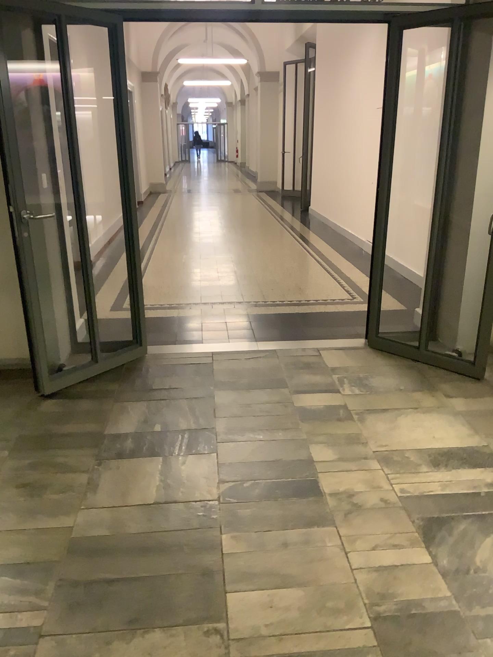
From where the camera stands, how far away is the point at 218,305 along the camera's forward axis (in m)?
4.84

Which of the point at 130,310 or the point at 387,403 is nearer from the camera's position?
the point at 387,403

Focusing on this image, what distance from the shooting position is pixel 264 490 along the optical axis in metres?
2.39

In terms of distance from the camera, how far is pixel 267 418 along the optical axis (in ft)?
9.76

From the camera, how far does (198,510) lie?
2258mm

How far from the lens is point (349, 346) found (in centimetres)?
394

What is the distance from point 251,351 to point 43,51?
2.27 meters

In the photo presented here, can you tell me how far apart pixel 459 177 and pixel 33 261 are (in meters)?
2.74

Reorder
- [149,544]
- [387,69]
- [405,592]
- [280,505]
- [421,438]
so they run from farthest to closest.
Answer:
[387,69] > [421,438] > [280,505] > [149,544] > [405,592]

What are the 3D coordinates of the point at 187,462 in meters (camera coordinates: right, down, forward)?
(-0.28, 0.67, 2.59)

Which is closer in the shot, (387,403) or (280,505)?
(280,505)

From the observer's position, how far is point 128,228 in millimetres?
3564

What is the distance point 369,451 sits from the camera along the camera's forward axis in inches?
105

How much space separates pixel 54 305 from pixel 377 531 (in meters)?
2.39

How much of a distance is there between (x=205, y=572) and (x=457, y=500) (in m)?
1.10

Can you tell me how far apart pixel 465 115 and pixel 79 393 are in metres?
2.95

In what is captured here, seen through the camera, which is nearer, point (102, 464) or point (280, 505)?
point (280, 505)

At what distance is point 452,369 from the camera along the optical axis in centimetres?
356

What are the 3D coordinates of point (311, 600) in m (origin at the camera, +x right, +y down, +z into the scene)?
(0.22, 0.92, 1.81)

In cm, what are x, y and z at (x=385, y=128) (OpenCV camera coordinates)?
(89, -123, 349)

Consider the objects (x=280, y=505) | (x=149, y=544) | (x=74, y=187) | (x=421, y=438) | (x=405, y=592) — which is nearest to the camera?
(x=405, y=592)

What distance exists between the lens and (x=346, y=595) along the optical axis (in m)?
1.83

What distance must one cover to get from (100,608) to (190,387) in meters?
1.62
